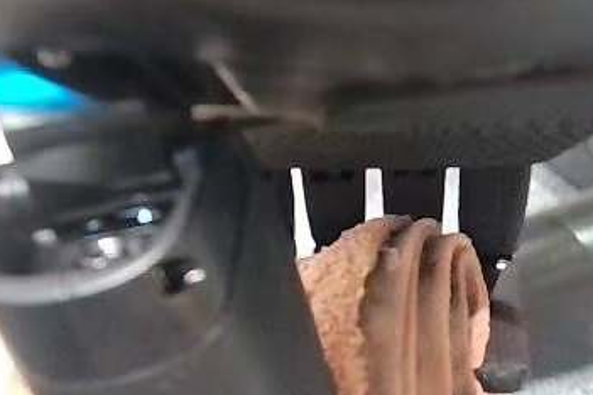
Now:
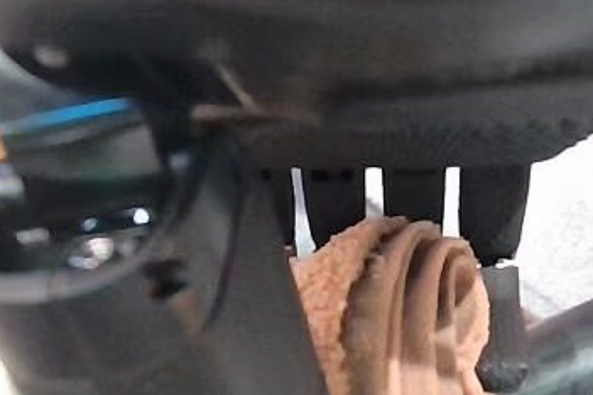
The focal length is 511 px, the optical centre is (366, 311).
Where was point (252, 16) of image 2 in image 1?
on the gripper
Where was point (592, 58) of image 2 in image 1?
on the gripper
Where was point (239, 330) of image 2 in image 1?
on the gripper
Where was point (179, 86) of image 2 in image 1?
on the gripper
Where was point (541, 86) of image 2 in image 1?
on the gripper
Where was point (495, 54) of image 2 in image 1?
on the gripper
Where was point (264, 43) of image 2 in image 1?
on the gripper
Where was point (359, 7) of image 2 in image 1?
on the gripper
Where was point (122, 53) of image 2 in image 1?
on the gripper
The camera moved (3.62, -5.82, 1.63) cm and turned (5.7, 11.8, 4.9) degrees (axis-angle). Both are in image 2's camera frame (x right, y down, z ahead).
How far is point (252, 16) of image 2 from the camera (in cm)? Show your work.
In image 1: it moves with the camera, so can't triangulate
Estimated depth ≈ 4.7 cm
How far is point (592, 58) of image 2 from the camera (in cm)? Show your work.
In image 1: it moves with the camera, so can't triangulate
Estimated depth ≈ 5.2 cm
